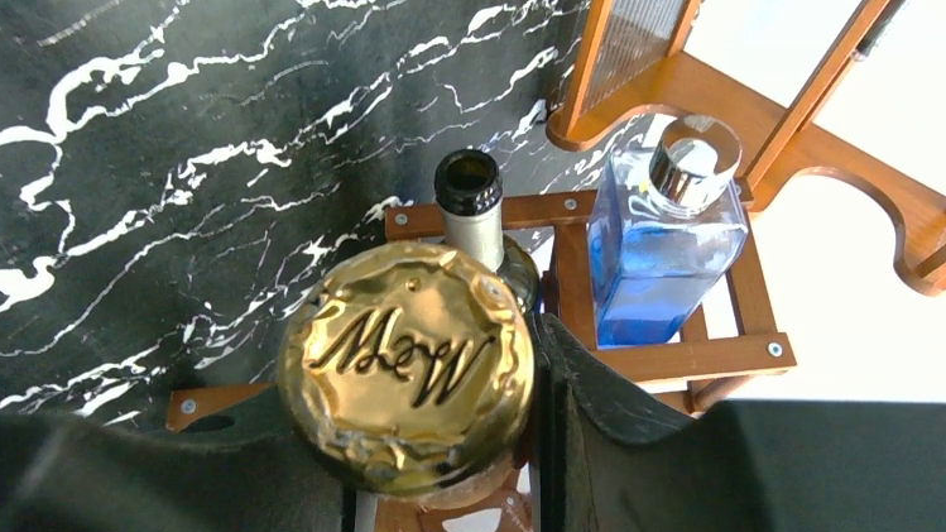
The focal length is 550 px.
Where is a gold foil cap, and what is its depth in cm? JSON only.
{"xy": [407, 364], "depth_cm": 7.2}
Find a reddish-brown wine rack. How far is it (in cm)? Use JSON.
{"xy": [688, 360], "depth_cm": 30.0}
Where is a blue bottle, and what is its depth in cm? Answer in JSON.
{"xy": [663, 247], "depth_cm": 27.2}
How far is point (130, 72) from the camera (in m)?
0.17
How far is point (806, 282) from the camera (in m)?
0.72
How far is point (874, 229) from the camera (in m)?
0.62
